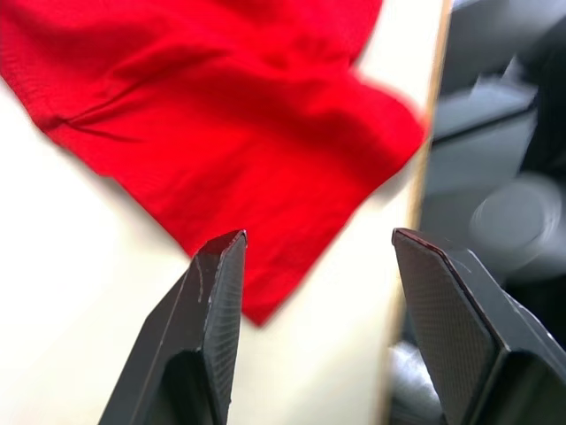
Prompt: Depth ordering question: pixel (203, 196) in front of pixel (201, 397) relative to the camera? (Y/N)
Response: N

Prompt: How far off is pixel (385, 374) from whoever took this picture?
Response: ~15.5 centimeters

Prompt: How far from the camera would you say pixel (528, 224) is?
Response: ~29.8 centimeters

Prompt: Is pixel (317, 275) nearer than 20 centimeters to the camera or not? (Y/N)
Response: Y

